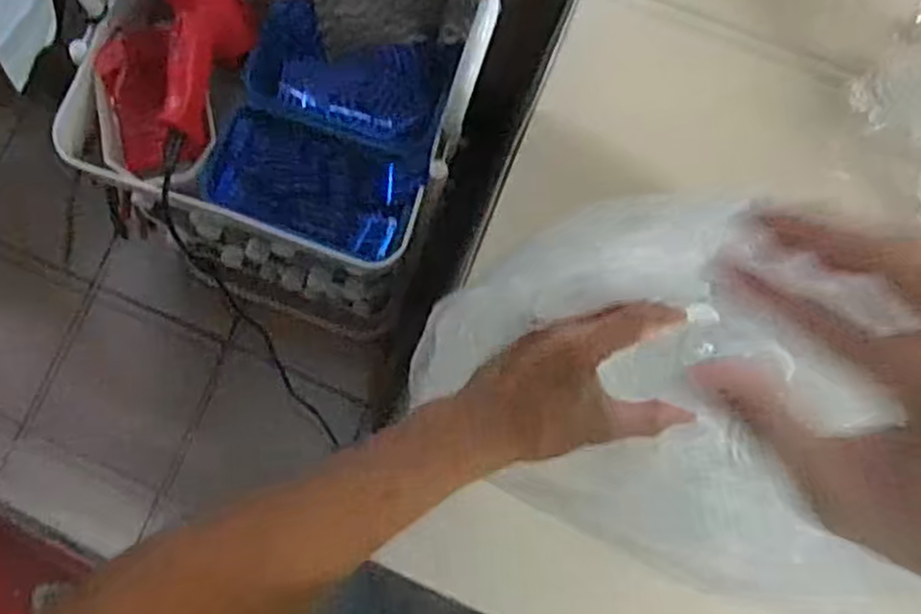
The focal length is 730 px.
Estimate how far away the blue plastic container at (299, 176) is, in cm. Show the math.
Endpoints: (214, 148), (409, 221)
Real size ≈ 22.4 cm
Size in pixels = √((409 − 214)² + (221 − 148)²) = 208 px
Depth = focal length × real size ÷ size in pixels = 730 × 22.4 ÷ 208 = 78.6 cm
